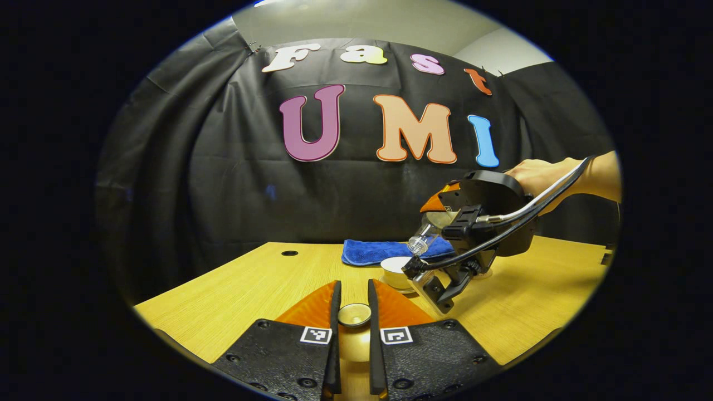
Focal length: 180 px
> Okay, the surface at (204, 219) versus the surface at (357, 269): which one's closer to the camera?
the surface at (357, 269)
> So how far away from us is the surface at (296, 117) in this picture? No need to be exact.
22in
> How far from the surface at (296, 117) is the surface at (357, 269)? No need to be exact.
24in
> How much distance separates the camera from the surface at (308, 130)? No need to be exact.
22in
